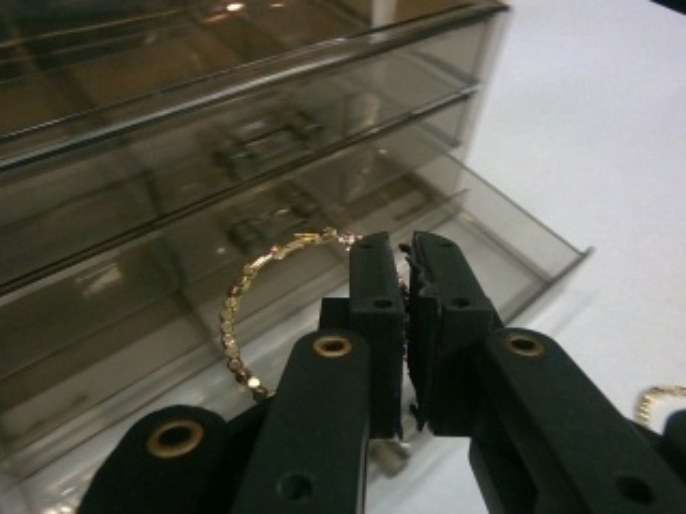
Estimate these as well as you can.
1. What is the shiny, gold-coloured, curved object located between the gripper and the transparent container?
A bracelet or chain
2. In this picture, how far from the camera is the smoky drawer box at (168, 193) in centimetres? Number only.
13.7
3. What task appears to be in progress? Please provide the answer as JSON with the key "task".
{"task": "placing jewellery into a drawer"}
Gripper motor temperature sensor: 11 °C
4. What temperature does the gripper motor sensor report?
The gripper motor sensor reports a temperature of 11 °C.
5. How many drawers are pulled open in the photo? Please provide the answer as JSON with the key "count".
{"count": 1}
